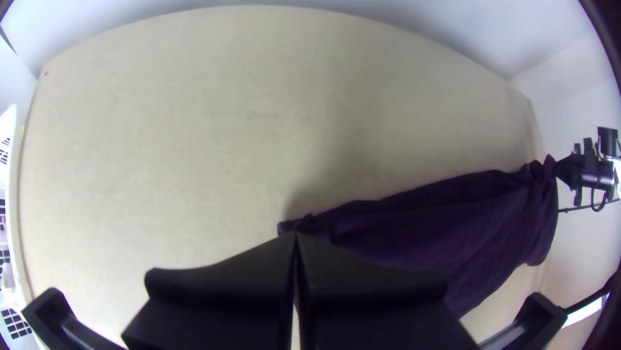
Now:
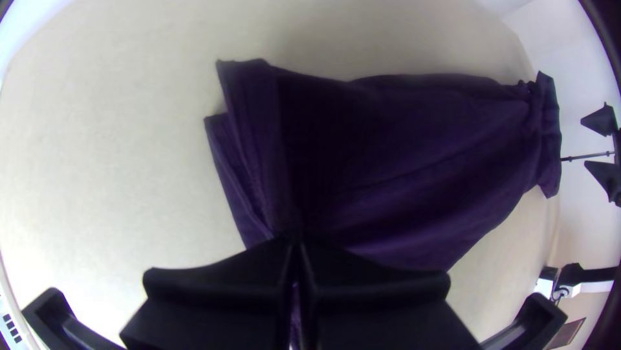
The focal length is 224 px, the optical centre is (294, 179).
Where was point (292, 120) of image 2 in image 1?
[375, 226]
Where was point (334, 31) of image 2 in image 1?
[403, 144]
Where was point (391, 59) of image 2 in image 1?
[436, 168]
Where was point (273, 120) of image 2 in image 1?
[364, 227]
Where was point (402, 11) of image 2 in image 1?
[448, 114]
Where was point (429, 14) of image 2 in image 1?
[465, 111]
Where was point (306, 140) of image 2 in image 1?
[382, 241]
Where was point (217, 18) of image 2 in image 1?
[318, 119]
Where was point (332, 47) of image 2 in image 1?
[401, 160]
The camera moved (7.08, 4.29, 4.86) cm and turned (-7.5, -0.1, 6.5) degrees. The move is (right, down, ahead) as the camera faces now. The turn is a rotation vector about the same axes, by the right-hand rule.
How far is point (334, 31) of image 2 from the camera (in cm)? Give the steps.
Same point in image 1: (403, 144)
Lens distortion: too large to triangulate
Depth ≈ 14.5 cm
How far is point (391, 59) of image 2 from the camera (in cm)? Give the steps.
Same point in image 1: (436, 168)
Lens distortion: too large to triangulate
Depth ≈ 15.4 cm
